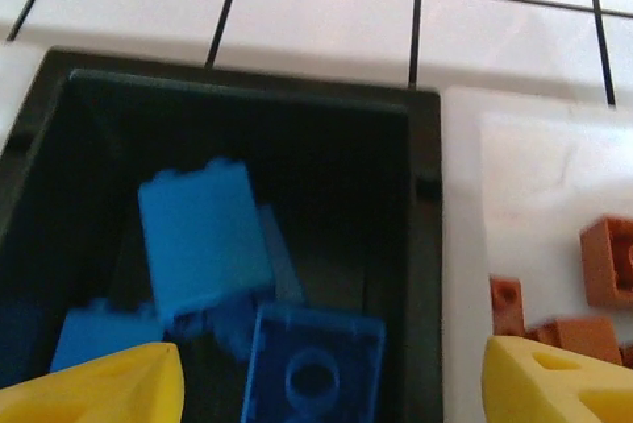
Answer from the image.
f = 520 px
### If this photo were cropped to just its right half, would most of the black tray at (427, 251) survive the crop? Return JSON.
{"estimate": "yes"}

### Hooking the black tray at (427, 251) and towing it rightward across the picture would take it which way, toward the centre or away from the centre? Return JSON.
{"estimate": "away from the centre"}

